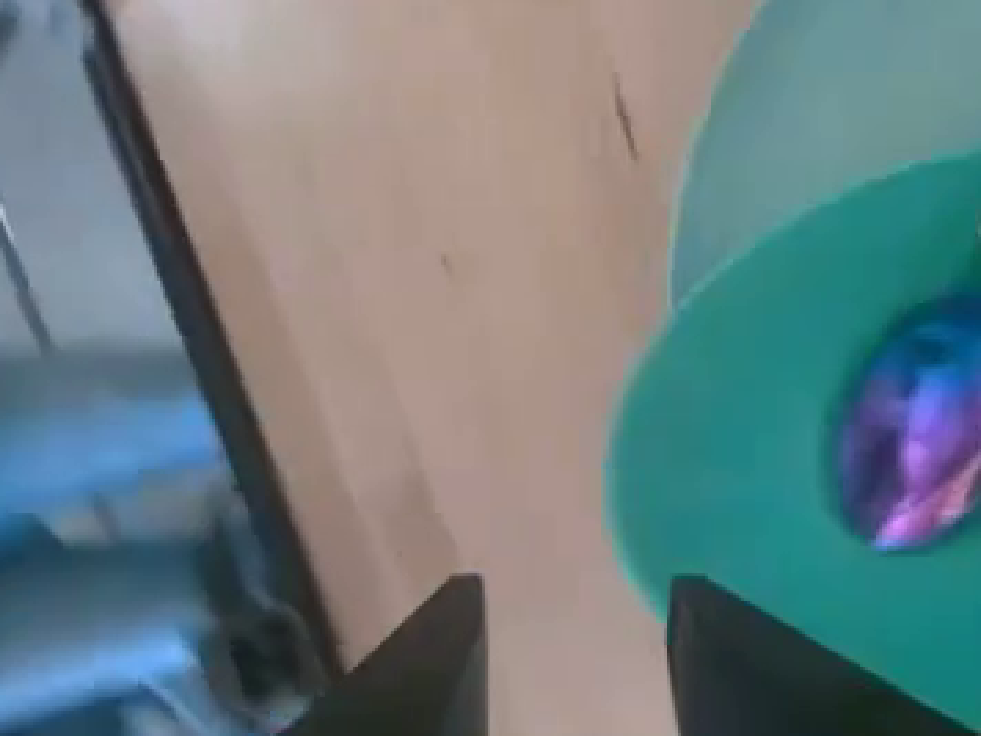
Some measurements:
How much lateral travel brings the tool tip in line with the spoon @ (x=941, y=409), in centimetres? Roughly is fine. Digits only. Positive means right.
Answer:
10
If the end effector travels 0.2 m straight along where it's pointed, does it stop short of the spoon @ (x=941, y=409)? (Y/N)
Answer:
N
